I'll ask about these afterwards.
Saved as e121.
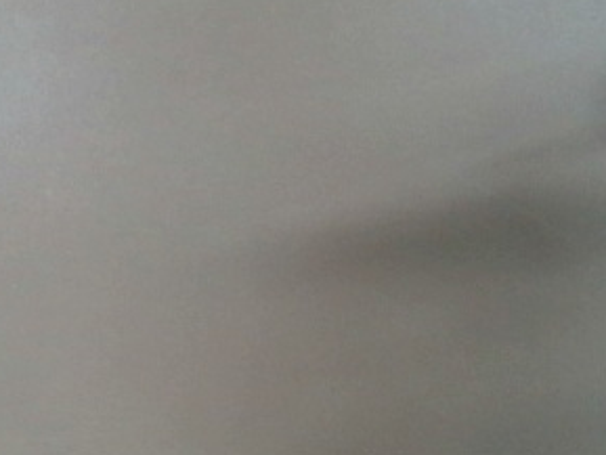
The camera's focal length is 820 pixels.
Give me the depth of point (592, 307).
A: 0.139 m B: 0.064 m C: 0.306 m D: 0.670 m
D
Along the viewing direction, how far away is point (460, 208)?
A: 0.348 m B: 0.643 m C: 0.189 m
B
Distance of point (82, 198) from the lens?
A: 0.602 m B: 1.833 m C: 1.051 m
A
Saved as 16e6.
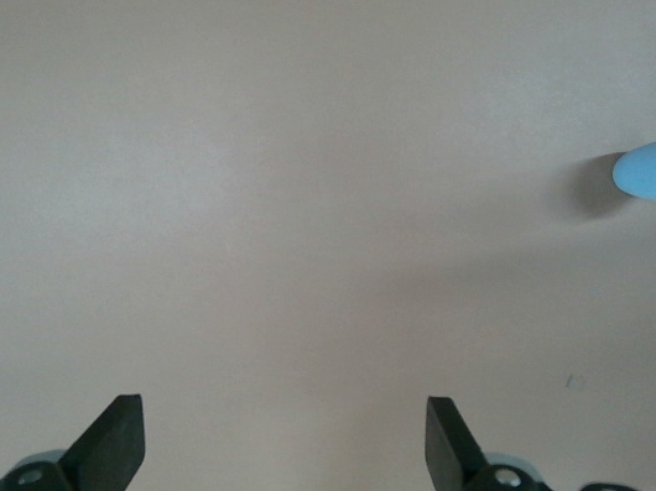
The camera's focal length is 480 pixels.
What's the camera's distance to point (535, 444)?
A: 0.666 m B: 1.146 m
A
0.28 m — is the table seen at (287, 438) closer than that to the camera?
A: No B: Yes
A
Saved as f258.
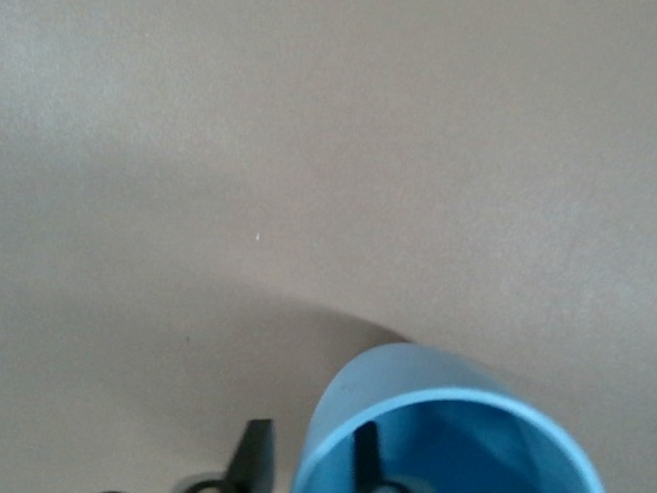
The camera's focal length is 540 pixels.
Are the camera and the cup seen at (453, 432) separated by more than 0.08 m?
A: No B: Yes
B
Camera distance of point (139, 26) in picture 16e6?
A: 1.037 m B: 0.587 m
B
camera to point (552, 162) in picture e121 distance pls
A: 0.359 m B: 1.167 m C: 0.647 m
C
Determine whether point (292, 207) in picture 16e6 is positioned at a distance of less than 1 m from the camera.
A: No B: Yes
B
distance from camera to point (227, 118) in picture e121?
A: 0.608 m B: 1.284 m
A
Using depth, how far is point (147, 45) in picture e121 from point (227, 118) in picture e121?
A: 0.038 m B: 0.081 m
B
